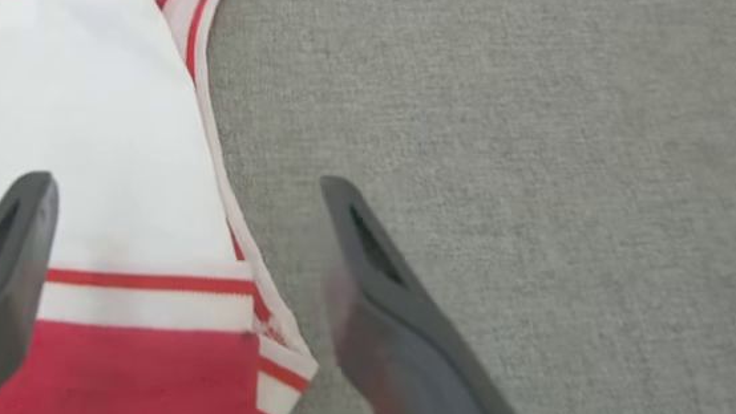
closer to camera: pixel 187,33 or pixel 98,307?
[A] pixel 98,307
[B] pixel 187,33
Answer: [A]
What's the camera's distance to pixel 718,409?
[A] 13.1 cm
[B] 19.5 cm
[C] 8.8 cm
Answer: [B]
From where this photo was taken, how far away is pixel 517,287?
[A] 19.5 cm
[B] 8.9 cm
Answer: [A]
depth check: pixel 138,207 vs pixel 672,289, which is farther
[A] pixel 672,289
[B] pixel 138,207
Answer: [A]
